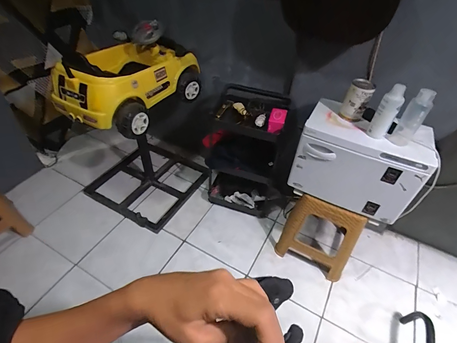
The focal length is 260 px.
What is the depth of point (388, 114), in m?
0.900
